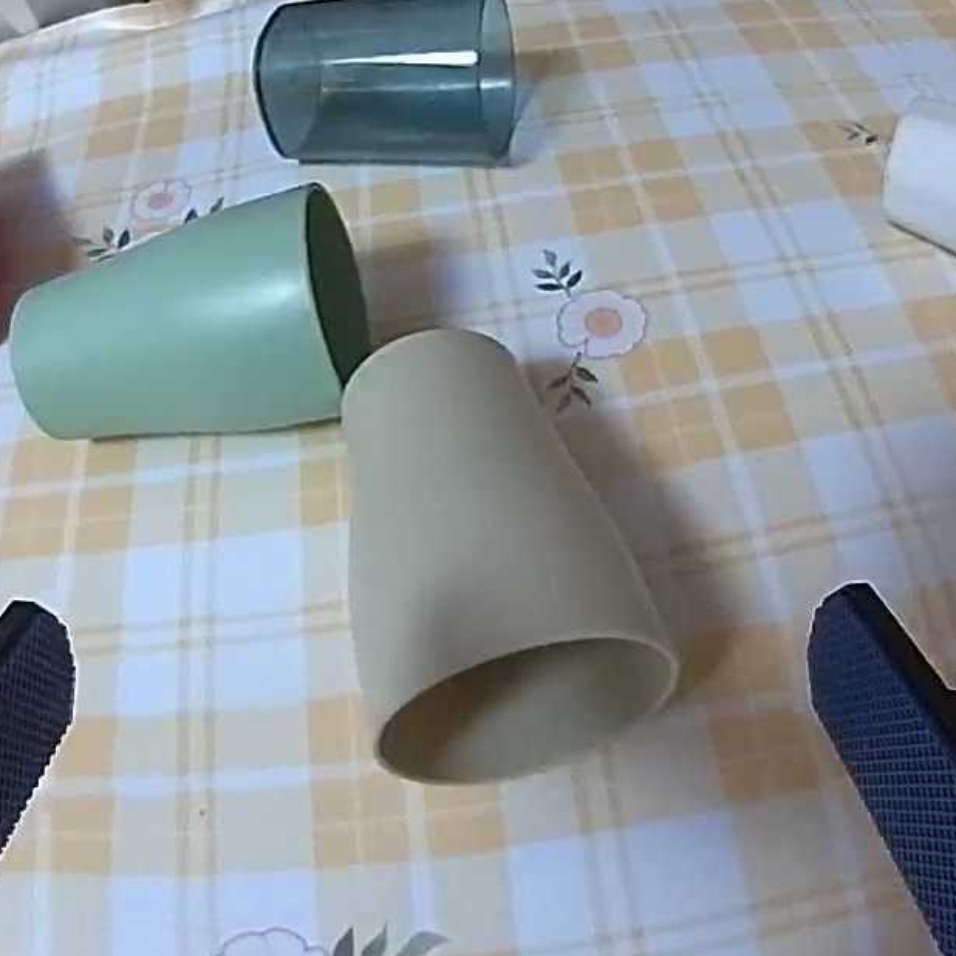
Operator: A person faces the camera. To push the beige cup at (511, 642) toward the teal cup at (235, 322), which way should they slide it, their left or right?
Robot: Right.
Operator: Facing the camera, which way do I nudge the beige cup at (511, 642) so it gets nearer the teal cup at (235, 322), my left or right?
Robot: Right.
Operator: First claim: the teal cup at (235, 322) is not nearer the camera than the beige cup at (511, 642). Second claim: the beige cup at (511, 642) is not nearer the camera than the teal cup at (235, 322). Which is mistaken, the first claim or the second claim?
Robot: The second claim.
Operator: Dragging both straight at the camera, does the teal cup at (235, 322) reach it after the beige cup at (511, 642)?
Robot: Yes.
